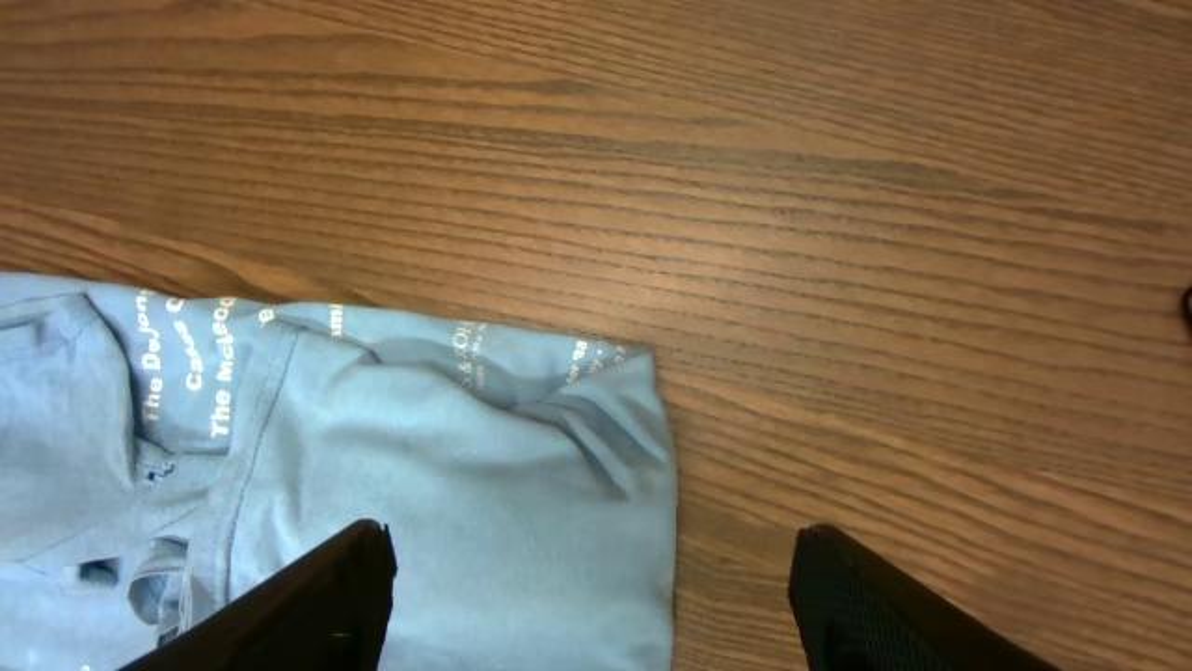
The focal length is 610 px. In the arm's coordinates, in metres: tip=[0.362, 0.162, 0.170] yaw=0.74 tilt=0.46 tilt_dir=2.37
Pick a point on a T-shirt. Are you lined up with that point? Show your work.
T-shirt: at (226, 425)
Going straight down, the gripper lands at: (604, 428)
Offset right in the picture ~ -0.171 m
Offset up in the picture ~ -0.001 m
Picture right, in the arm's axes = (cos(yaw), sin(yaw)) = (cos(0.74), sin(0.74)) = (0.738, 0.674)
Picture up, in the arm's axes = (-sin(yaw), cos(yaw)) = (-0.674, 0.738)
Move = offset right * picture right + offset up * picture up = -0.171 * (0.738, 0.674) + (-0.001) * (-0.674, 0.738) = (-0.126, -0.116) m
Target = tip + move = (0.362, 0.162) + (-0.126, -0.116) = (0.236, 0.046) m
Length of the move = sqrt((-0.126)**2 + (-0.116)**2) = 0.171 m
Lined up (within 0.02 m)? 0.171 >= 0.02, so no
